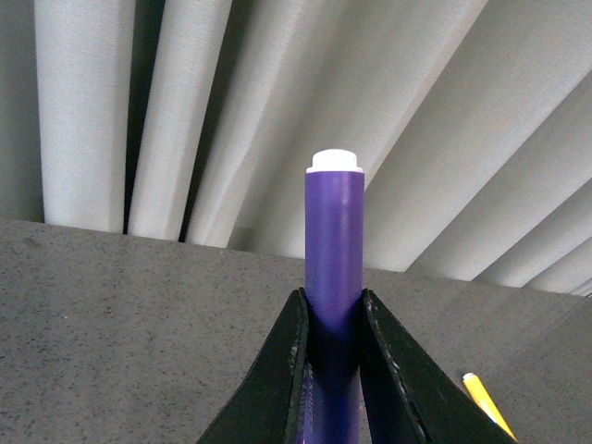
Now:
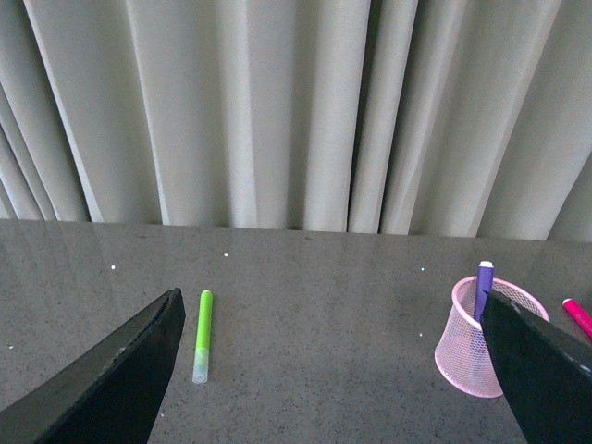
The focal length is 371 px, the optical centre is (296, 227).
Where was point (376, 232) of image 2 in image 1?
[176, 239]
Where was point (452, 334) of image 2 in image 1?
out of view
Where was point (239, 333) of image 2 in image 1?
out of view
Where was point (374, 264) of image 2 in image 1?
[144, 310]
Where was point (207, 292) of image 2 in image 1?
out of view
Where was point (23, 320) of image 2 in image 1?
out of view
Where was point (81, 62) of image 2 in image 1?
out of view
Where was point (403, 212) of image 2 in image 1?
[221, 216]
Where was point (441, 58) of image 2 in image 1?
out of view
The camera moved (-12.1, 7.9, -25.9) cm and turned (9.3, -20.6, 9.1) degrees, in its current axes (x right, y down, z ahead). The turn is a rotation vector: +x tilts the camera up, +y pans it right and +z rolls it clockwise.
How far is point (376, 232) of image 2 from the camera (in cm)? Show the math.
Match in image 1: (176, 239)
Lens distortion: small
Without the rotation = (176, 239) rotated by (-9.3, 20.6, -9.1) degrees = (320, 307)
Shift in y = 307 − 232 = 75 px
Pixels from centre = 307 − 227 = 80 px
Depth = (focal length × move down − pixels from centre × move ahead) / shift = (371 × 7.9 − 80 × (-25.9)) / 75 = (2930.9 − (-2072)) / 75 = 5002.9 / 75 = 66.7 cm
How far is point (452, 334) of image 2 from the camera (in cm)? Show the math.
Match in image 1: out of view, so can't triangulate
Estimated depth ≈ 39.0 cm
